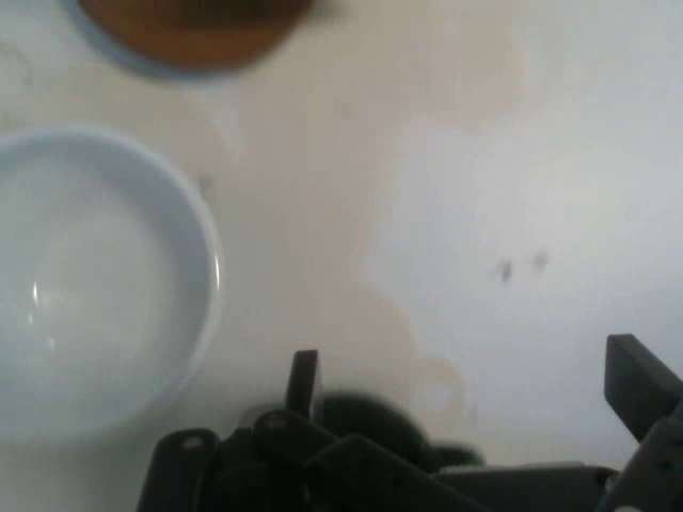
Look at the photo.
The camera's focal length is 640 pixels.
### Guess how far pixel (488, 315) is from the lens. Report lengths in centimetres. Answer in a sentence.
The z-distance from the camera to pixel (488, 315) is 37.1 cm.

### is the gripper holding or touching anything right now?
there's a dark green thing right behind the gripper, but i can't tell if it's being touched or held.

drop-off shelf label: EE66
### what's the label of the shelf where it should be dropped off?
the drop-off shelf label is EE66.

### Depth reading at the spot at (368, 417) in centimetres? Answer in a sentence.
From the viewpoint of this photo, the spot at (368, 417) is 34.9 cm away.

### Are the camera and pixel (113, 28) separated by more than 19 cm? Write 1 for yes and 0 for no.
1

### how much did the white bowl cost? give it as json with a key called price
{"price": "can't tell from the photo"}

### Please estimate how far the spot at (368, 417) lies from pixel (125, 444). Report lengths in centimetres. Answer in a sentence.
The Euclidean distance from the spot at (368, 417) to pixel (125, 444) measures 13.5 cm.

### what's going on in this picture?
a black gripper is over a pale, stained surface with a white bowl on the left, a blurry brown round thing at the top and something dark green near the gripper.

